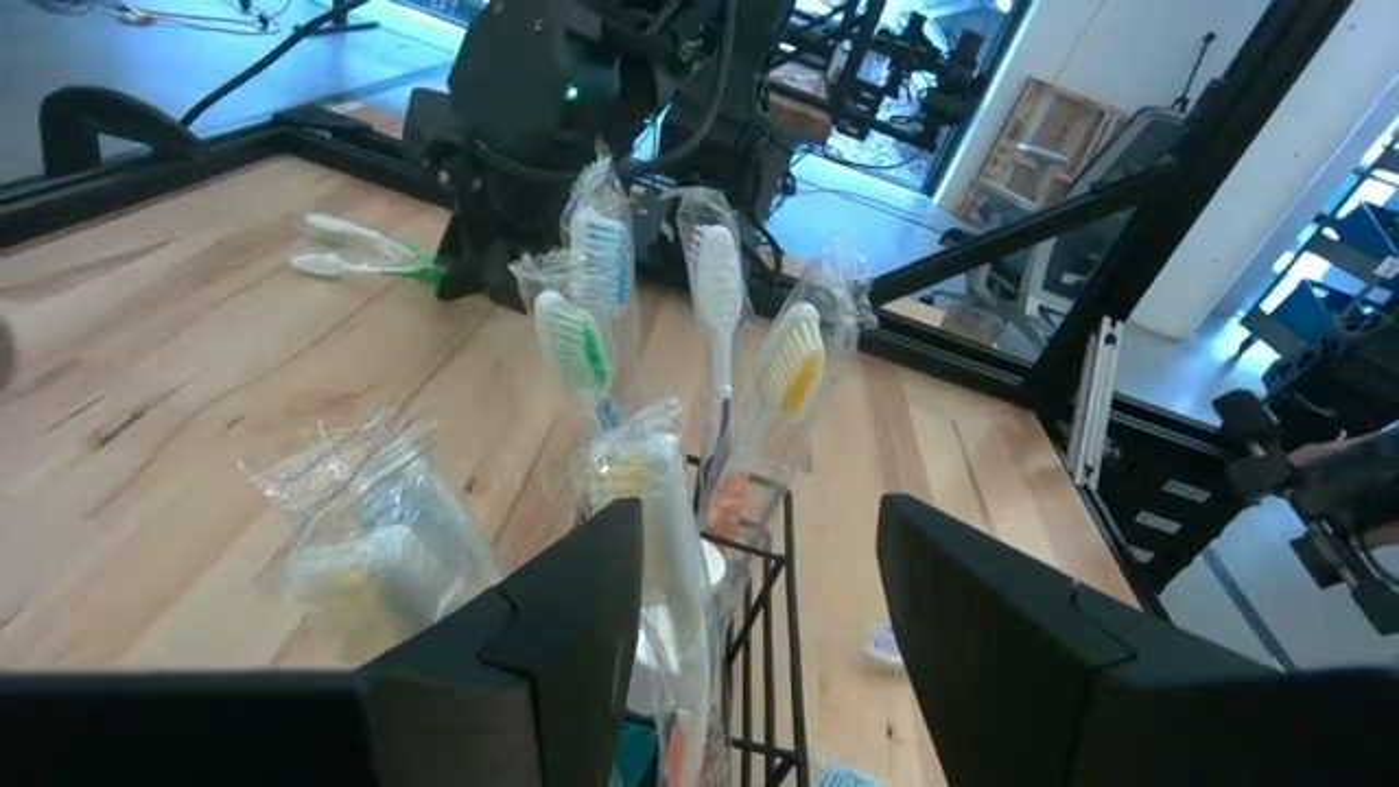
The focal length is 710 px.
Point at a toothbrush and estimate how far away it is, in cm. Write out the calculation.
Location: (565, 326)
Endpoints: (554, 371), (605, 345)
Size in pixels = √((605 − 554)² + (371 − 345)²) = 57 px
Physical size ≈ 1.5 cm
Depth = focal length × physical size / size in pixels = 710 × 1.5 / 57 = 18.7 cm
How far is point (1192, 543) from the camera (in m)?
0.703
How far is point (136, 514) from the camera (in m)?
0.289
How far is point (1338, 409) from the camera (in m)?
0.632
